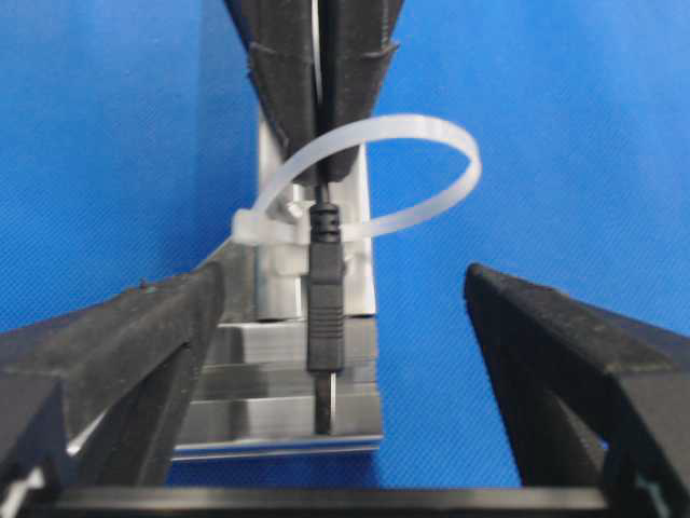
[request] whats closer to the camera point (542, 65) or point (47, 258)
[reply] point (47, 258)
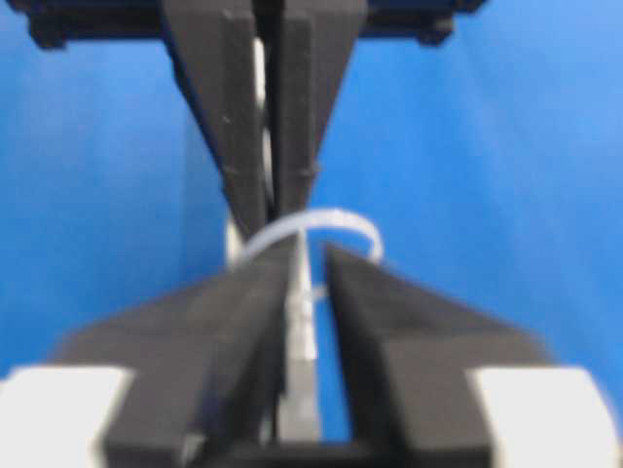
[request] whats closer to the camera point (487, 298) or point (303, 328)
[reply] point (303, 328)
